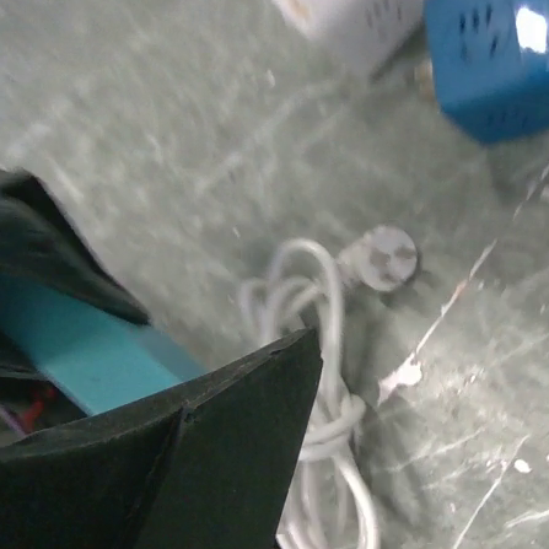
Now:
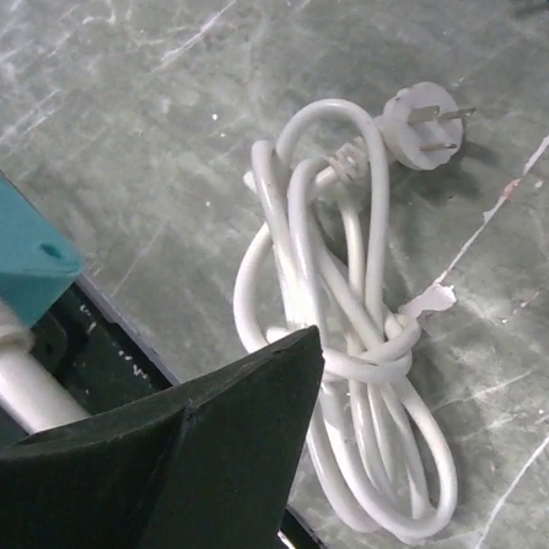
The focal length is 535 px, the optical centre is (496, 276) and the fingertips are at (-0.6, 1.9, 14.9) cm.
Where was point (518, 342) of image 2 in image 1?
[470, 408]
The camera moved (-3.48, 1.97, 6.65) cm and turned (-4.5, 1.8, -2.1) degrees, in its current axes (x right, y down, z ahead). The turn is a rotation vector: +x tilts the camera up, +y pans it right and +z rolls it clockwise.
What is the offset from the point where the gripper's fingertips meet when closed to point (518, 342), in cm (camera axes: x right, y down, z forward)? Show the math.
Same point in image 1: (470, 408)
Lens distortion: small
Corrected for the turn = (470, 408) rotated by (4.5, -1.8, 2.1) degrees = (450, 363)
Shift in x = 450 − 518 = -68 px
Pixels from centre = 450 − 496 = -46 px
Depth = (focal length × move right − pixels from centre × move ahead) ÷ shift = (535 × (-3.48) − (-46) × 6.65) ÷ (-68) = (-1861.8 − (-305.9)) ÷ (-68) = -1555.9 ÷ (-68) = 22.9 cm
Right of the camera = (x − centre x) × depth ÷ focal length = (518 − 496) × 22.9 ÷ 535 = 0.9 cm
Down from the camera = (y − centre y) × depth ÷ focal length = (342 − 276) × 22.9 ÷ 535 = 2.8 cm
From the fingertips = (right, down, depth) − fingertips = (0.9, 2.8, 22.9) − (-0.6, 1.9, 14.9) = (1.5, 0.9, 8.0) cm
If I closed now, would that point be between the fingertips? no
